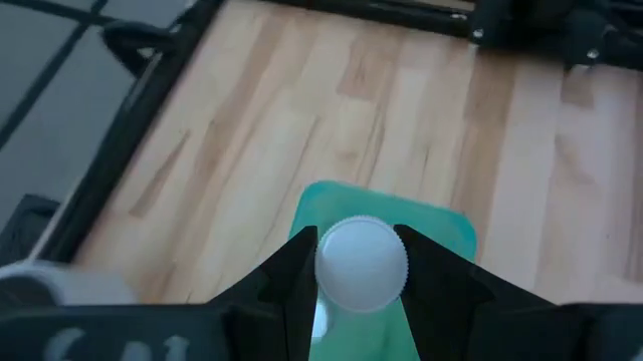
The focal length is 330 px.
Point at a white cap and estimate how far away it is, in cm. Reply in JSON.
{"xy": [360, 259], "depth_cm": 9.1}
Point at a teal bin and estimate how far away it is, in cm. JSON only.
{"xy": [367, 337], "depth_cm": 26.8}
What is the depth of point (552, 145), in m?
0.311
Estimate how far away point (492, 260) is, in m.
0.279
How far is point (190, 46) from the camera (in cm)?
38.8
